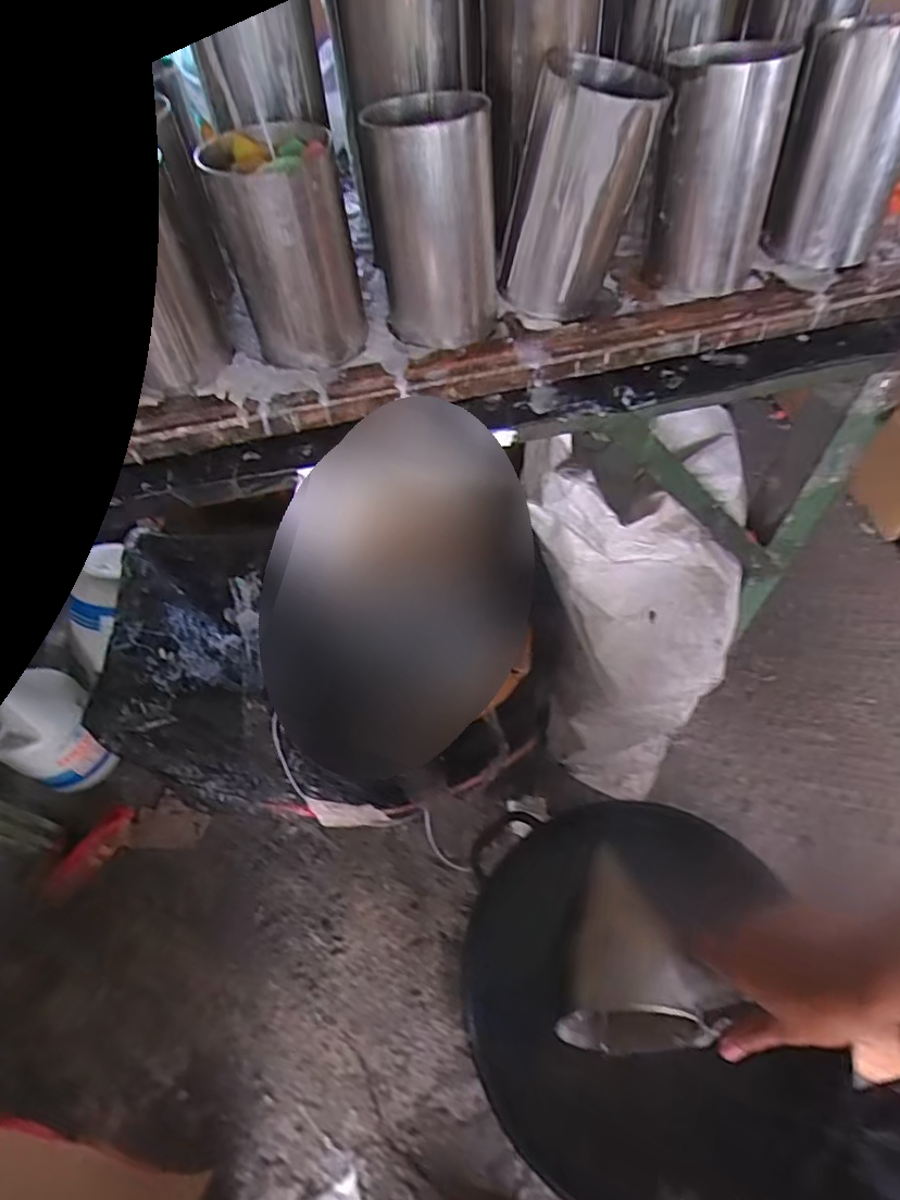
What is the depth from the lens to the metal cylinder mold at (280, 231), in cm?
38.4
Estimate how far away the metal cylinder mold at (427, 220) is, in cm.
39.6
